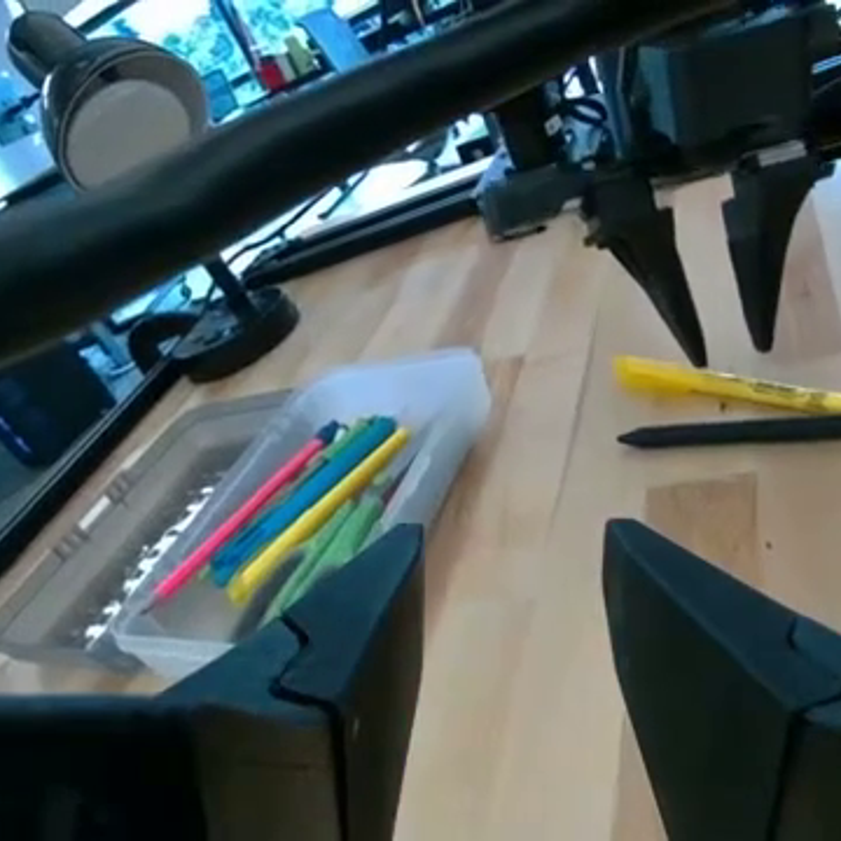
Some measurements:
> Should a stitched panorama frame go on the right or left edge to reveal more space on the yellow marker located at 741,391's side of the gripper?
right
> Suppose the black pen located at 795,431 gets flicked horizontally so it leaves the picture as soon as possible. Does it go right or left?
right
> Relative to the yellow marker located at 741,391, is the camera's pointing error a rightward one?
no
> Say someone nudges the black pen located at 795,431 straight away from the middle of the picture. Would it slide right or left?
right
